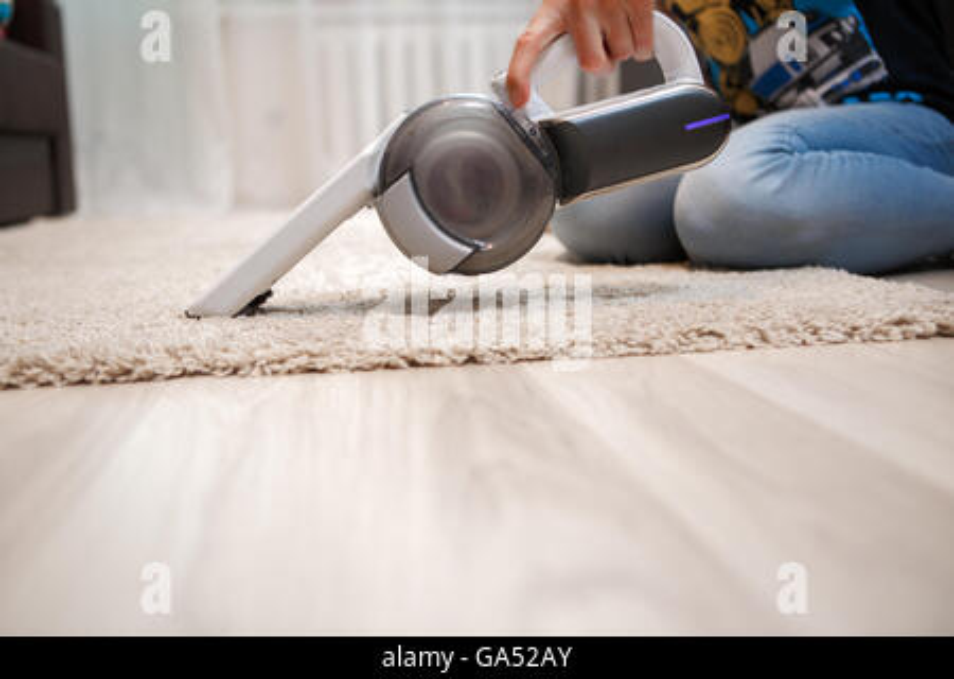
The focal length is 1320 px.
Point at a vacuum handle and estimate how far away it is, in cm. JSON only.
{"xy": [567, 56], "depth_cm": 99.6}
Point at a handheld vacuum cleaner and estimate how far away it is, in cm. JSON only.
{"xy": [497, 170], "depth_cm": 96.6}
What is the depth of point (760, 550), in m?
0.65
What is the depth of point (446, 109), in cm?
96.5
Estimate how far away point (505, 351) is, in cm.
92.9
